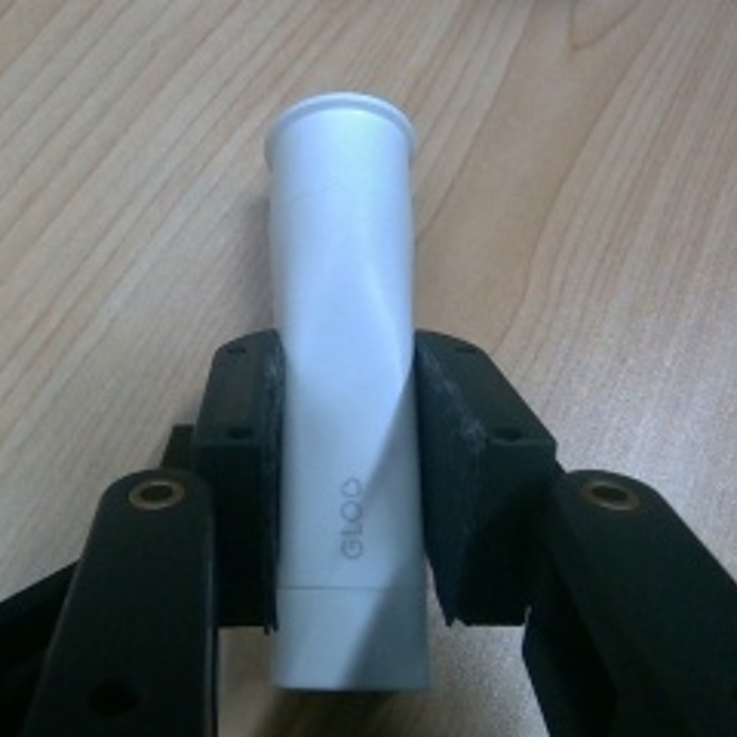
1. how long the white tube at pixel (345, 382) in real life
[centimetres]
7.5 centimetres
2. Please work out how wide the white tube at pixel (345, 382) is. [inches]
0.6 inches
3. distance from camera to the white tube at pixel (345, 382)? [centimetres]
8.3 centimetres
